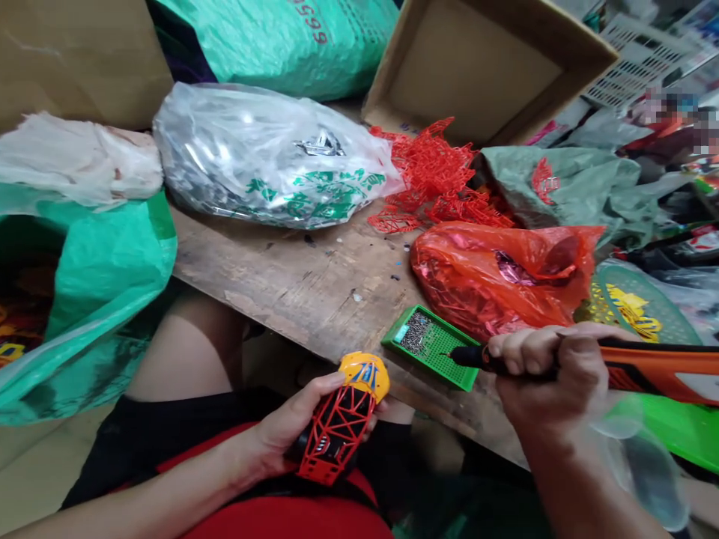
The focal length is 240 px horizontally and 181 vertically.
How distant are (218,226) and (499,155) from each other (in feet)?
1.794

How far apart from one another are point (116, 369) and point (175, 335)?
29.6cm

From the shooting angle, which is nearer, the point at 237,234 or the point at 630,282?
the point at 237,234

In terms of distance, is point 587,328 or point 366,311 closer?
point 587,328

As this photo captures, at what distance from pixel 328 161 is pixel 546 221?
450 mm

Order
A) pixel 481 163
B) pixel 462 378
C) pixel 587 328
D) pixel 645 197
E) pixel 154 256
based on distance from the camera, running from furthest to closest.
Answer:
pixel 645 197
pixel 481 163
pixel 462 378
pixel 154 256
pixel 587 328

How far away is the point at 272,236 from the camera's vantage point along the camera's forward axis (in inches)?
14.37

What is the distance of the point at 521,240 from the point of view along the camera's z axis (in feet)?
1.220

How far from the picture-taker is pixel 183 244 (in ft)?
1.029

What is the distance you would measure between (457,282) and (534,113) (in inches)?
25.17

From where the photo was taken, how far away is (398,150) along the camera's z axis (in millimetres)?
489

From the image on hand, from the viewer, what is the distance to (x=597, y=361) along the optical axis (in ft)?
0.498

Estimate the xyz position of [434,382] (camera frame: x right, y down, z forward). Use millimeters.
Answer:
(105, 211, 330)

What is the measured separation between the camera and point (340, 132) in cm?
41.4

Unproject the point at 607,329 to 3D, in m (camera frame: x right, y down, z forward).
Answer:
(0.175, 0.056, 0.167)

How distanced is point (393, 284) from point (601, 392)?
273mm

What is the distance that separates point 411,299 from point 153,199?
0.401 m

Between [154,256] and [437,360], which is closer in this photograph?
[154,256]

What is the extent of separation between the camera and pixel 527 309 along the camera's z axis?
11.84 inches

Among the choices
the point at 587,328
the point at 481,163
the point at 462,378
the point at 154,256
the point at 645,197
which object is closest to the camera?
the point at 587,328

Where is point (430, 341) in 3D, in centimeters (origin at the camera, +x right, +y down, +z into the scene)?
(10.3, 14.1, 34.6)

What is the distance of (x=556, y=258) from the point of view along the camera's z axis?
0.453 metres

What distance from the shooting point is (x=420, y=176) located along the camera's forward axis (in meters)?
0.424
